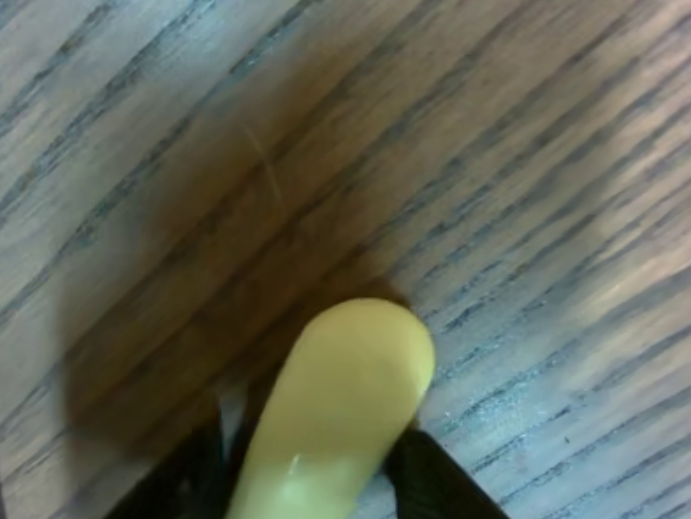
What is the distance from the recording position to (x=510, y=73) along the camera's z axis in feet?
0.268

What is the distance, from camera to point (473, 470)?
9.9 centimetres

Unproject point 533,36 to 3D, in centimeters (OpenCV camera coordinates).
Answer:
(2.6, -3.1, 8.1)

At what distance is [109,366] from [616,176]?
0.272ft

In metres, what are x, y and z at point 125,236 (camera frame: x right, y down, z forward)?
(-0.033, -0.003, 0.083)

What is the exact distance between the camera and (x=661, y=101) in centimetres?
8.5

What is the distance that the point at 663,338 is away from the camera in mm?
95

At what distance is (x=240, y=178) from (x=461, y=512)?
0.171 feet

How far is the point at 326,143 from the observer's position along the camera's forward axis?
8.2 cm

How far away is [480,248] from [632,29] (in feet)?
0.120

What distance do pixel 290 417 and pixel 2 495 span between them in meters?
0.054

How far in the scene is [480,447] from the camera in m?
0.098

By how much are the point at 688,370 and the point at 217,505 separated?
8.0 cm

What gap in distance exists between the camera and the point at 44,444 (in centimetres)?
9.1

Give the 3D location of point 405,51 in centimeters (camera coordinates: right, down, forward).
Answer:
(0.8, -2.9, 7.9)

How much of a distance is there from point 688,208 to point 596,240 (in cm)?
1.4

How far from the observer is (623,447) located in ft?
0.329

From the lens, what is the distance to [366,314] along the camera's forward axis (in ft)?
0.279
